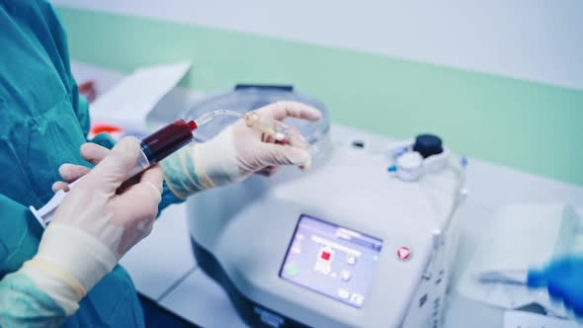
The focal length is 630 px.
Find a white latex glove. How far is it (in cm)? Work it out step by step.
Location: (96, 226)
Opposite edges: (48, 293), (139, 147)
Apparent size = √((139 − 48)² + (293 − 147)²) = 172 px
Actual size ≈ 19.7 cm
Depth = focal length × actual size / apparent size = 630 × 19.7 / 172 = 72.2 cm
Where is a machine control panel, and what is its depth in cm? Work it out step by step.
Location: (331, 260)
Opposite edges: (290, 244), (372, 276)
Apparent size = √((372 − 290)² + (276 − 244)²) = 88 px
Actual size ≈ 12.3 cm
Depth = focal length × actual size / apparent size = 630 × 12.3 / 88 = 88.1 cm
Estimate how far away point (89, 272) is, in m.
0.707
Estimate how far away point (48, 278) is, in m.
0.676
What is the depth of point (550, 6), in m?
0.946
